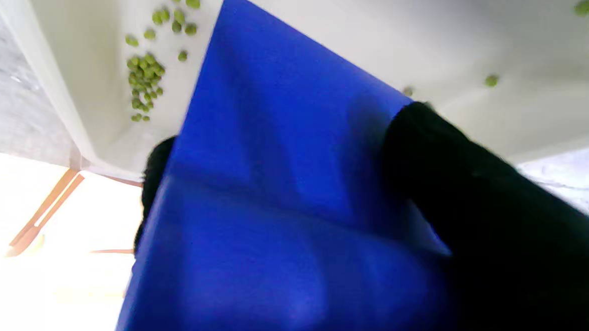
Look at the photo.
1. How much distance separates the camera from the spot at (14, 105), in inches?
About 9.4 inches.
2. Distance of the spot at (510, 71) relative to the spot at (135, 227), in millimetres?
They're about 494 millimetres apart.
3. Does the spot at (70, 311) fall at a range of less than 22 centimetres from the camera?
no
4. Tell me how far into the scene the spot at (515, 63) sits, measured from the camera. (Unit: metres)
It's about 0.135 metres away.
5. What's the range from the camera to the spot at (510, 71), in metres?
Maybe 0.140 metres.
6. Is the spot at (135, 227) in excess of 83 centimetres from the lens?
no
